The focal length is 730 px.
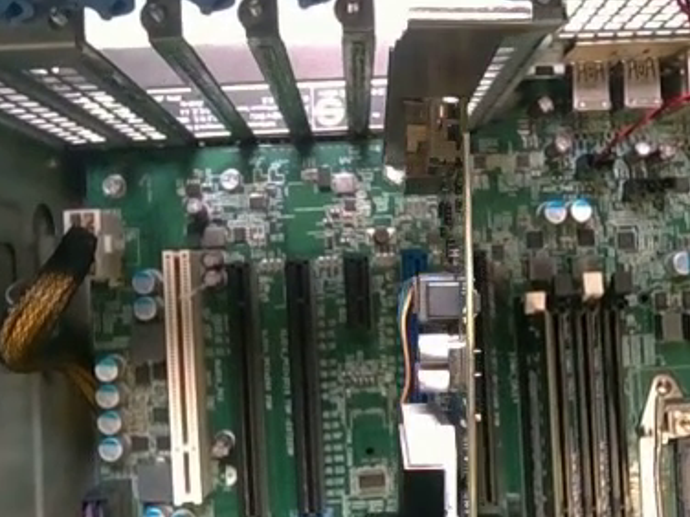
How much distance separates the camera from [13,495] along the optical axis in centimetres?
21.6

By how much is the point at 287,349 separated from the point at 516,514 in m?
0.101

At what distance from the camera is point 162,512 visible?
25.2 cm

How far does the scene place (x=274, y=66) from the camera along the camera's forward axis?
0.177 meters

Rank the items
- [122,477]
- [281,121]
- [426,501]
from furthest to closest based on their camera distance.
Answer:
[122,477]
[281,121]
[426,501]

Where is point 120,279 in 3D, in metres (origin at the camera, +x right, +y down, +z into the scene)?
(-0.079, 0.008, 0.260)

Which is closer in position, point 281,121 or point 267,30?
point 267,30

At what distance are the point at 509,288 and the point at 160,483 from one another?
0.462ft

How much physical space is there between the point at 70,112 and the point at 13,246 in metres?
0.047

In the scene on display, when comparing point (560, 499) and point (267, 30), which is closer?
point (267, 30)

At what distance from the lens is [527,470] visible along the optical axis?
254mm

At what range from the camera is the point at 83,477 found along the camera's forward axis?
0.255m

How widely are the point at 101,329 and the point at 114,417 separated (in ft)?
0.103

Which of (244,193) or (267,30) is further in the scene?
(244,193)

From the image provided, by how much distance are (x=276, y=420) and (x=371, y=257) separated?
0.221 feet

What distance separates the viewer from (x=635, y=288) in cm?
25.7

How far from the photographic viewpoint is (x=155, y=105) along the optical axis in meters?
0.210

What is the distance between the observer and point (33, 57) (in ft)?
0.519

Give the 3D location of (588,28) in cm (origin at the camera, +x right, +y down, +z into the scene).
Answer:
(7.3, -6.9, 21.4)

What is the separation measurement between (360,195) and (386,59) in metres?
0.090

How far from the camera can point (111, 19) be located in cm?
15.2

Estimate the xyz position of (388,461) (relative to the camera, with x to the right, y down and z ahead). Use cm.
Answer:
(1.6, 7.2, 25.6)

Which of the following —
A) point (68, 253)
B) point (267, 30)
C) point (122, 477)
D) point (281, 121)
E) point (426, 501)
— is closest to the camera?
point (426, 501)
